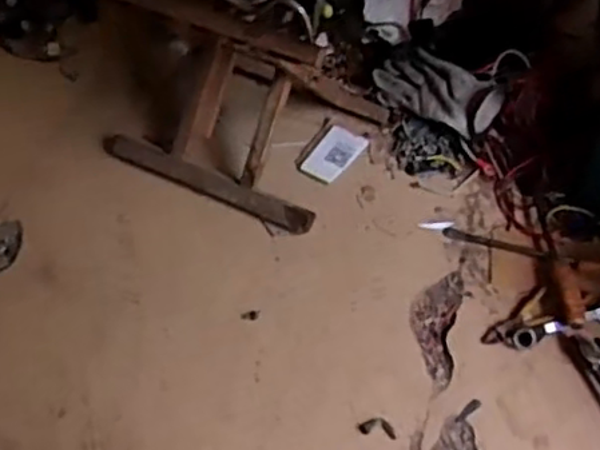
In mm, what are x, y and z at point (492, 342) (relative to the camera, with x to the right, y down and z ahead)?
(234, 143, 1020)

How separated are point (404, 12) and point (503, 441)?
68.9cm

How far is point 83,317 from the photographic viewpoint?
101.3 cm

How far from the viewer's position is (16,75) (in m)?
1.291

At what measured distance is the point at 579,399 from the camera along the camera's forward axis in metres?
0.979

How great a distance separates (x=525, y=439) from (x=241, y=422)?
1.055ft

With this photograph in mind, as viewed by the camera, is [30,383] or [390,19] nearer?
[30,383]

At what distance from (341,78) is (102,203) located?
0.410m

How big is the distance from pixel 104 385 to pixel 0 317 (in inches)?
6.63

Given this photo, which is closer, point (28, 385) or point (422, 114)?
point (28, 385)

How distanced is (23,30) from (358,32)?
53.5 centimetres

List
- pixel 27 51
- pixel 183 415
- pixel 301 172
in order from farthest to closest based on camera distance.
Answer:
pixel 27 51
pixel 301 172
pixel 183 415

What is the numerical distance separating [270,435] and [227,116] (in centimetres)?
48.4

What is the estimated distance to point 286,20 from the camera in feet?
2.933

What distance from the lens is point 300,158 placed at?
3.881 feet

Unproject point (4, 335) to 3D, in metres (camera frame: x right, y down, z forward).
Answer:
(-0.352, 0.132, 1.000)

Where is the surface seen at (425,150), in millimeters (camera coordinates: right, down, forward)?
(180, -108, 1200)

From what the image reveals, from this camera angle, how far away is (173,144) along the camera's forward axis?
115.9cm

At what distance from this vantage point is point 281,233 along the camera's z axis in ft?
3.599

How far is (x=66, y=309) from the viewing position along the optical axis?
102.1cm

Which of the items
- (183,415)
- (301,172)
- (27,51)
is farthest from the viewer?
(27,51)

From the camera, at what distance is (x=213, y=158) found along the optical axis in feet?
3.770
